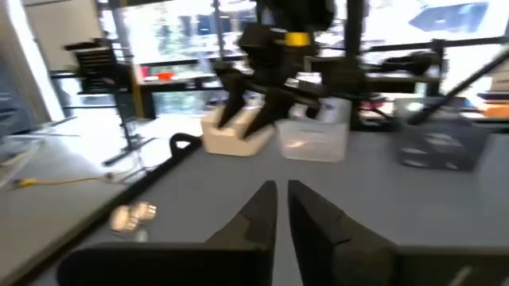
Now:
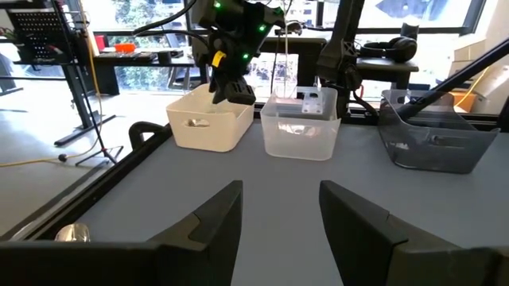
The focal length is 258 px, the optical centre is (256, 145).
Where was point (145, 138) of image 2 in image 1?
[181, 146]
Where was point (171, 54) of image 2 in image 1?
[205, 79]
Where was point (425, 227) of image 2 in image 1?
[422, 214]
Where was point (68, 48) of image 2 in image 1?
[118, 78]
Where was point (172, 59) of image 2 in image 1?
[205, 84]
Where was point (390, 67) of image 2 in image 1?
[407, 80]
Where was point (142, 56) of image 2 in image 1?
[180, 82]
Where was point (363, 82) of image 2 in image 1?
[385, 94]
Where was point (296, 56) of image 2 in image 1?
[318, 73]
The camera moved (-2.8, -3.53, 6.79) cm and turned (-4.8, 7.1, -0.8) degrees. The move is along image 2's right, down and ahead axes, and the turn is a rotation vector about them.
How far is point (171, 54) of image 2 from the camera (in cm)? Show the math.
Same point in image 1: (205, 79)
Lens distortion: small
With the camera's turn undone = (205, 79) rotated by (4.8, -7.1, 0.8) degrees = (170, 52)
Disparity in y = 52 - 54 = -2 px, too small to triangulate
Depth: about 201.7 cm
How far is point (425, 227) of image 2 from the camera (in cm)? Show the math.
Same point in image 1: (422, 214)
Lens distortion: small
With the camera's turn undone = (422, 214) rotated by (4.8, -7.1, 0.8) degrees = (377, 189)
Disparity in x = 377 - 425 = -48 px
Pixels from centre = 377 - 256 = 121 px
Depth = (focal length * move right - pixels from centre * move ahead) / disparity = (258 * (-2.8) - 121 * 6.79) / (-48) = (-722.4 - 821.59) / (-48) = -1543.99 / (-48) = 32.2 cm
